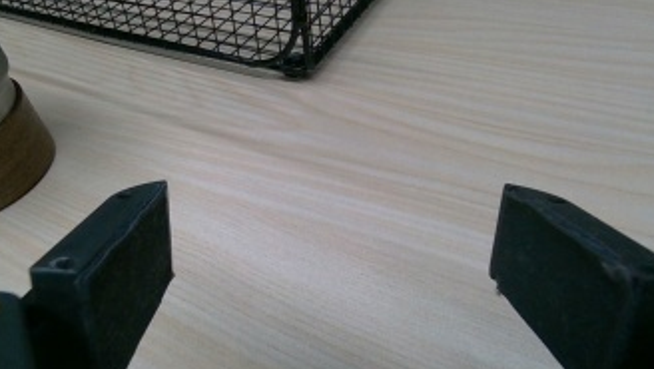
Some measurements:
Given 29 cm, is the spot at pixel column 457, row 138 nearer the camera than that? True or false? true
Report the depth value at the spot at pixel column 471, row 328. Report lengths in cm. 13.7 cm
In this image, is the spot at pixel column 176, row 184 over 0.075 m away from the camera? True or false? true
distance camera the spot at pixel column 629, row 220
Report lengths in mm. 164 mm
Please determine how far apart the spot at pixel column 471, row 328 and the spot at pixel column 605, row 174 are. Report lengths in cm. 9.2 cm
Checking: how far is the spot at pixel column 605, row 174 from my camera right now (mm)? 180 mm
